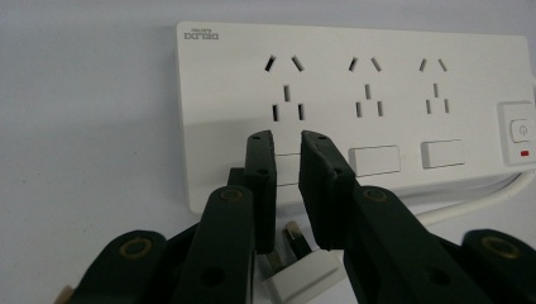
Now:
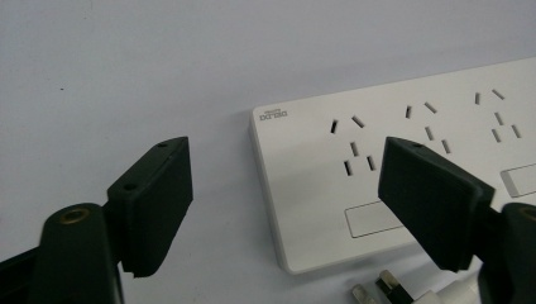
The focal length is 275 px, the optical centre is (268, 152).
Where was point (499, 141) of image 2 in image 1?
[429, 112]
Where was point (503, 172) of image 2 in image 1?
[424, 144]
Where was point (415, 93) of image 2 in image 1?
[365, 44]
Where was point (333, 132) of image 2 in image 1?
[267, 70]
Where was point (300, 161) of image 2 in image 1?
[223, 96]
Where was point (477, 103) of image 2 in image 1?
[421, 70]
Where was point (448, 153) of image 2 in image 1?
[379, 117]
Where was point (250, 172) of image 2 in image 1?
[169, 100]
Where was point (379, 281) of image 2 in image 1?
[285, 231]
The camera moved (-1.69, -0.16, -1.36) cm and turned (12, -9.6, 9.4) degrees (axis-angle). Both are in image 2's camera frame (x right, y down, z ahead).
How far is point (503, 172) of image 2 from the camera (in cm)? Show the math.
Same point in image 1: (424, 144)
Lens distortion: small
Corrected for the turn = (424, 144) rotated by (-12, 9.6, -9.4) degrees = (494, 172)
Shift in x = 494 − 503 = -9 px, too small to triangulate
Depth by eye ≈ 14.3 cm
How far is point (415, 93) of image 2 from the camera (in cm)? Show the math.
Same point in image 1: (365, 44)
Lens distortion: small
Corrected for the turn = (365, 44) rotated by (-12, 9.6, -9.4) degrees = (397, 83)
Shift in x = 397 − 415 = -18 px
Pixels from centre = 397 − 268 = 129 px
Depth = (focal length × move right − pixels from centre × move ahead) / shift = (275 × (-1.69) − 129 × (-1.36)) / (-18) = (-464.75 − (-175.44)) / (-18) = -289.31 / (-18) = 16.1 cm
